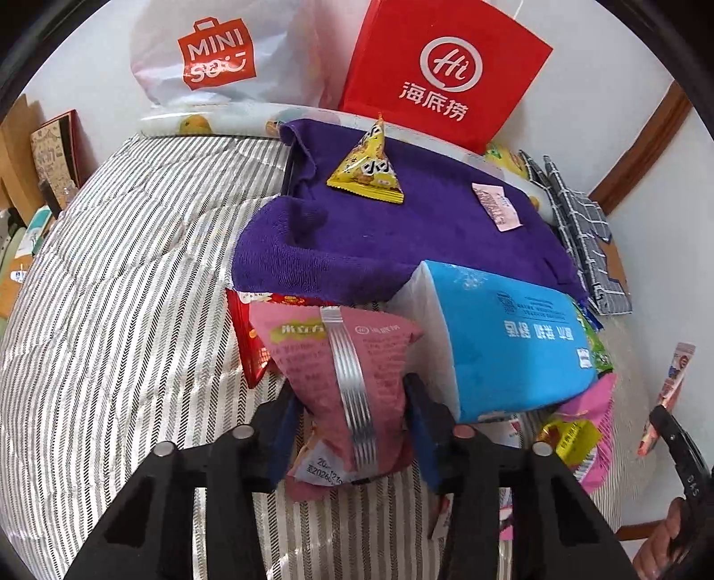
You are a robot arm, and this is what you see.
Tell me the distance between the camera and the point at (341, 332). (Unit: centimeters) Number only.
10.2
Find the yellow triangular packet. Give the pixel, then the depth in centimeters. If something is missing from the image, reply "absent".
(368, 170), 22.1cm
Find the depth of the point at (269, 423). (Unit: centimeters) Number only.
7.7
At which pixel can you see a blue tissue pack, and how far away, in centimeters? If something is missing from the image, reply "absent".
(504, 339), 12.3cm
Give the pixel coordinates of a purple towel. If something is missing from the image, reply "absent".
(402, 241)
Any pink snack packet in view? Return a boolean.
true
